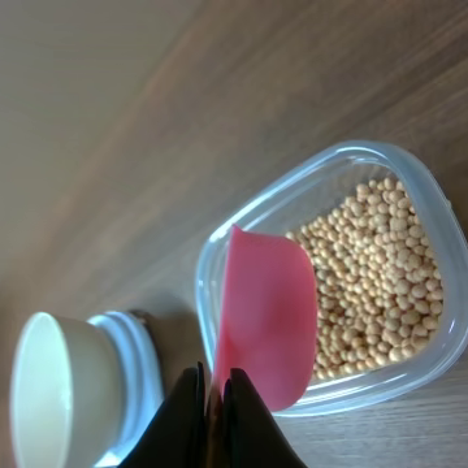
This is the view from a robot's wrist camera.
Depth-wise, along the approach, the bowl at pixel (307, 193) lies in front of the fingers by 0.152 m.
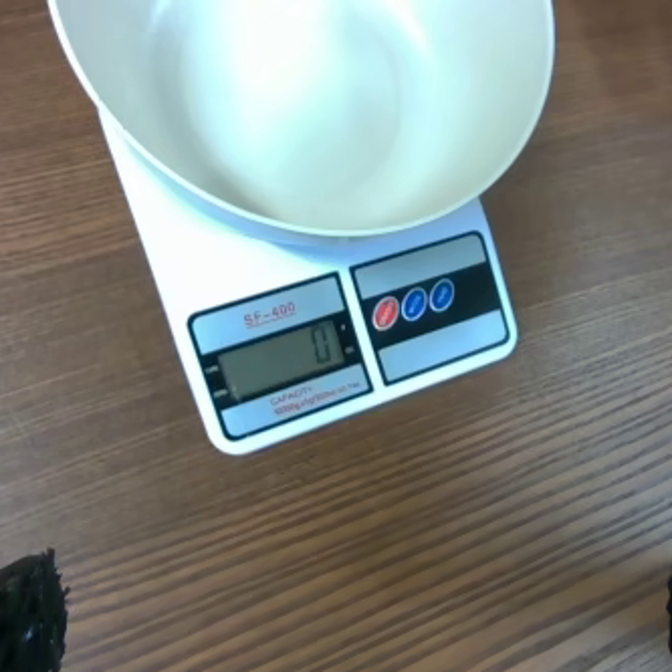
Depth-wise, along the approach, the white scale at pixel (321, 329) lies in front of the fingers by 0.193 m.
